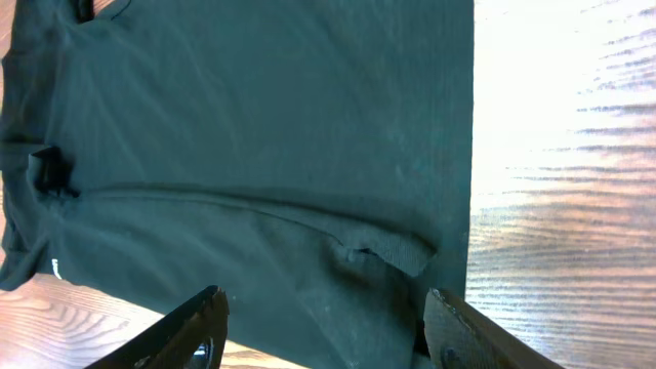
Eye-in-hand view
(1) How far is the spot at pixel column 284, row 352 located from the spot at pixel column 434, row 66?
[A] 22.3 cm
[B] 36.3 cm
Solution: [A] 22.3 cm
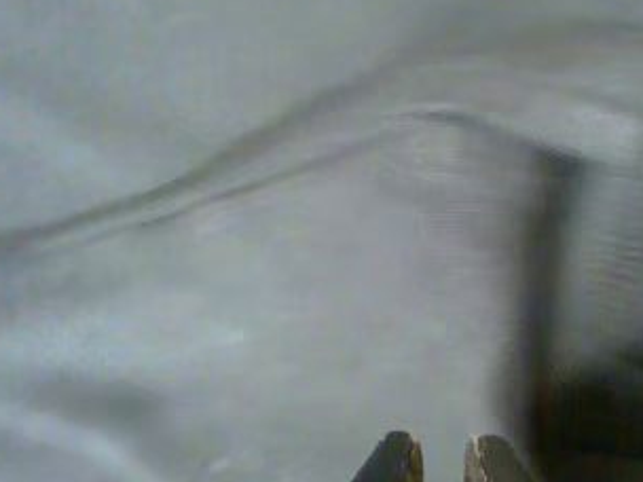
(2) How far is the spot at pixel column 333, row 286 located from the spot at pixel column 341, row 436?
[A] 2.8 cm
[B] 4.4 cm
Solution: [B] 4.4 cm
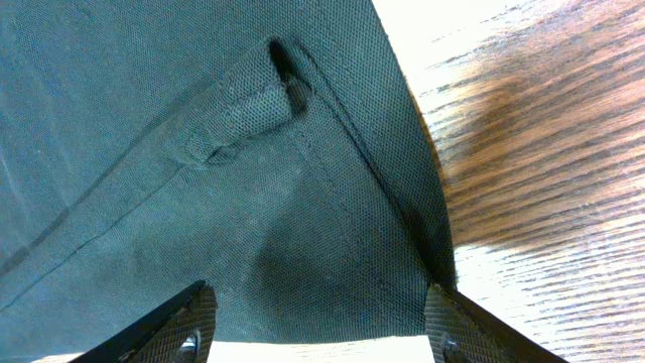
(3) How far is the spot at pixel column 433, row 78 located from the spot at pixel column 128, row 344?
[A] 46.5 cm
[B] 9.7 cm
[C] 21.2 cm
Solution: [B] 9.7 cm
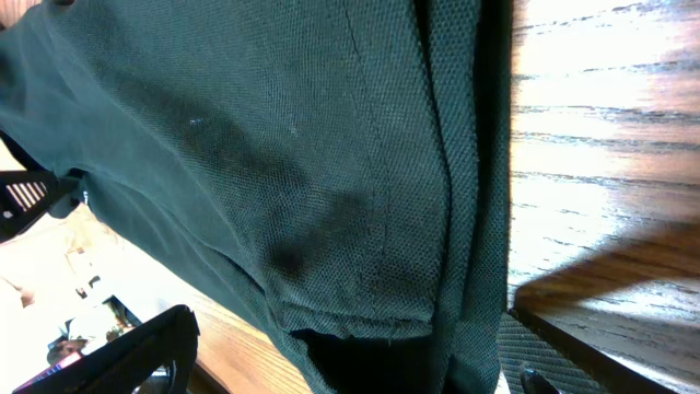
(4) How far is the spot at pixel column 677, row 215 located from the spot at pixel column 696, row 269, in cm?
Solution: 1.2 cm
